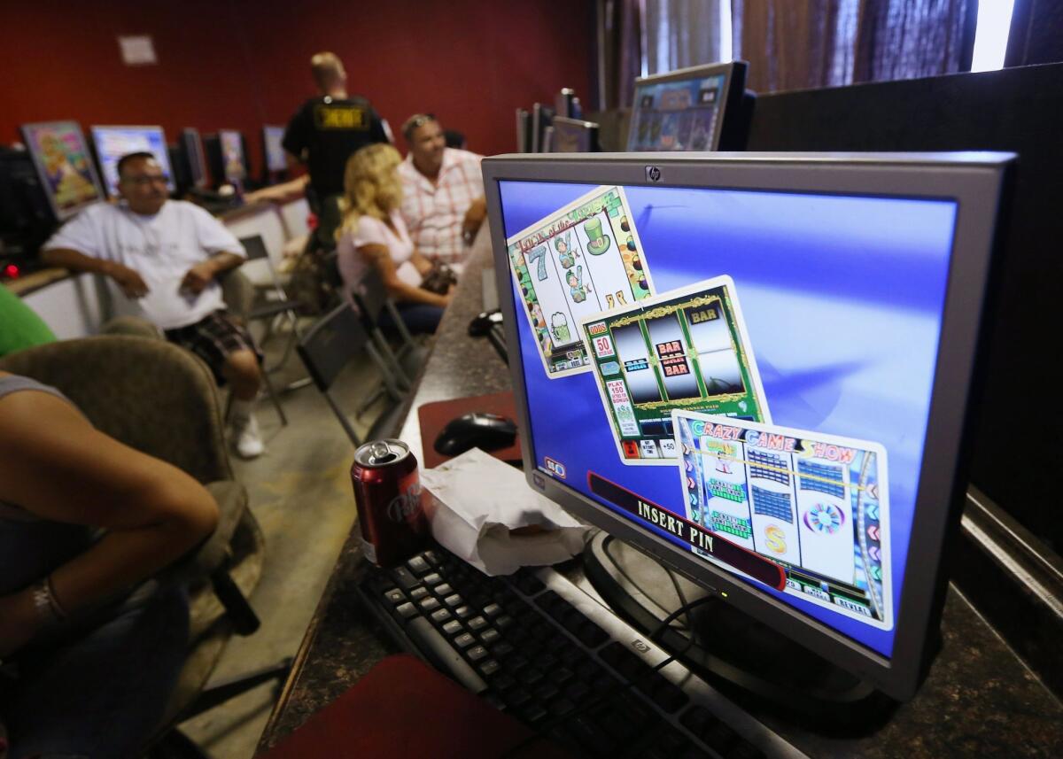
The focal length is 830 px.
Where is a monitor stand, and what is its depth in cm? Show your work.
Position in the image: (733, 646)
Opposite edges: (585, 558), (873, 728)
Apparent span = √((873 - 585)² + (728 - 558)²) = 334 px
Physical span ≈ 25.2 cm
Depth = focal length · physical span / apparent span = 830 · 25.2 / 334 = 62.6 cm
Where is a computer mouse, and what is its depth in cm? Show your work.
Position in the image: (475, 434)
Opposite edges: (436, 440), (515, 426)
Apparent span = √((515 - 436)² + (440 - 426)²) = 80 px
Physical span ≈ 9.2 cm
Depth = focal length · physical span / apparent span = 830 · 9.2 / 80 = 95.4 cm
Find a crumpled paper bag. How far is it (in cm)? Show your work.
Position in the image: (495, 515)
Opposite edges: (421, 478), (574, 555)
Apparent span = √((574 - 421)² + (555 - 478)²) = 171 px
Physical span ≈ 15.6 cm
Depth = focal length · physical span / apparent span = 830 · 15.6 / 171 = 75.7 cm
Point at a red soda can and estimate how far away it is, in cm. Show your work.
Position in the image: (388, 502)
Opposite edges: (381, 440), (395, 563)
Apparent span = √((395 - 381)² + (563 - 440)²) = 124 px
Physical span ≈ 11.3 cm
Depth = focal length · physical span / apparent span = 830 · 11.3 / 124 = 75.6 cm
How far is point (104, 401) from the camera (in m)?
1.242
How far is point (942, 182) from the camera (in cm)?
41.8
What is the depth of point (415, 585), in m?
0.716
